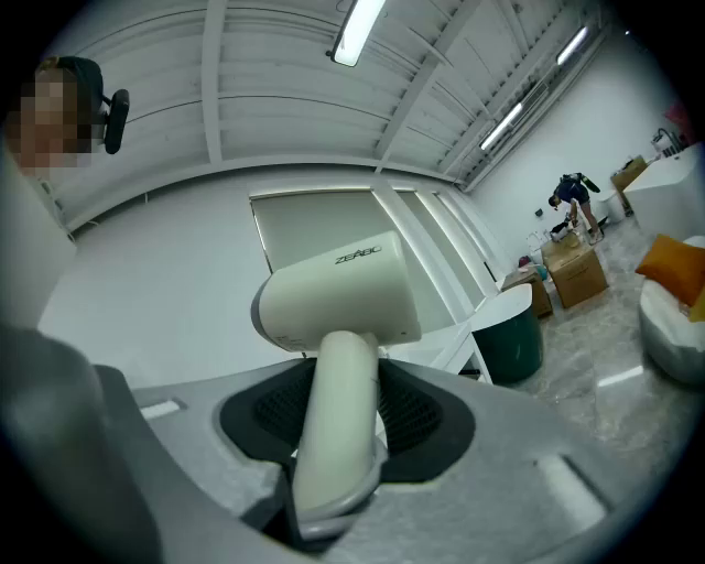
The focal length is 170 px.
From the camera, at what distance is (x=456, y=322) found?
63.66 inches

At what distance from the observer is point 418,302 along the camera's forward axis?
61.57 inches

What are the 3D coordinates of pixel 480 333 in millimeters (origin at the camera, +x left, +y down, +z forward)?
(-902, 368, 970)

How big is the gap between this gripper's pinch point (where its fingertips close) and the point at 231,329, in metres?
1.107

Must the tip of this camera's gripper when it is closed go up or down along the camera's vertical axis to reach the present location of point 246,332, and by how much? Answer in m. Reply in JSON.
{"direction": "down", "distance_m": 0.268}

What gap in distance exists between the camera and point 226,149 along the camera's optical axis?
105.7cm

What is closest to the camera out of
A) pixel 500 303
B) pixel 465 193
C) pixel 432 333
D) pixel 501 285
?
pixel 432 333

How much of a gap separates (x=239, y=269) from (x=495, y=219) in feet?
14.819

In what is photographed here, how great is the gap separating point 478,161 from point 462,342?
4.267 meters

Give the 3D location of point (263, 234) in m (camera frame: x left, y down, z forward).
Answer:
(0.763, -0.405, 1.326)

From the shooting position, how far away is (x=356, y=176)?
6.057ft

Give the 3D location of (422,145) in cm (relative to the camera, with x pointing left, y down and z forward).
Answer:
(-108.4, -207.0, 204.0)

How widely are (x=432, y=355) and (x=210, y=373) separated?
127.7 centimetres

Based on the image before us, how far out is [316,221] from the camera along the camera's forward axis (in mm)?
1572

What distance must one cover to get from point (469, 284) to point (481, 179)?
270.5 cm

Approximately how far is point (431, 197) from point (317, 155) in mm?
1867

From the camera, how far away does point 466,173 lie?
301.9cm

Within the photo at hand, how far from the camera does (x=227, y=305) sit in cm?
93.4

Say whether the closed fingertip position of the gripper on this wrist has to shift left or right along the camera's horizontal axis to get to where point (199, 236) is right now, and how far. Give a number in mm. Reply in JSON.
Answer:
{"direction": "left", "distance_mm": 1171}

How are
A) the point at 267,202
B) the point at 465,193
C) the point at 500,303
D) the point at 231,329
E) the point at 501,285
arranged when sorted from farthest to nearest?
the point at 465,193, the point at 501,285, the point at 267,202, the point at 500,303, the point at 231,329

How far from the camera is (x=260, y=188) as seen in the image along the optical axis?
1391mm

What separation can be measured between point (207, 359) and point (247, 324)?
0.342m

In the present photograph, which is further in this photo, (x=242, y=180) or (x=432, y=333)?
(x=242, y=180)

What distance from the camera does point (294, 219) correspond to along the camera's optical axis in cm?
149.8

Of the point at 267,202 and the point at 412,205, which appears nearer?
the point at 267,202

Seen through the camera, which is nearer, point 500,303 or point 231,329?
point 231,329

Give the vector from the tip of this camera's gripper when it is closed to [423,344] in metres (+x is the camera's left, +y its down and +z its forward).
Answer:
(-0.468, 0.356, 0.881)
